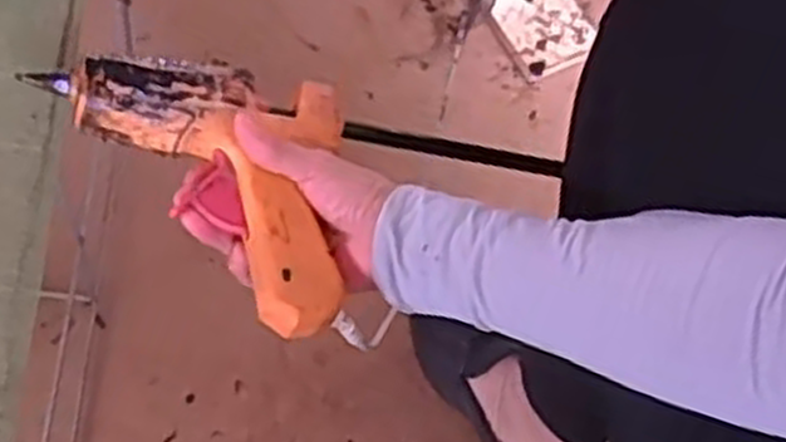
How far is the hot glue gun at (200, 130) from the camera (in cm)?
56.2
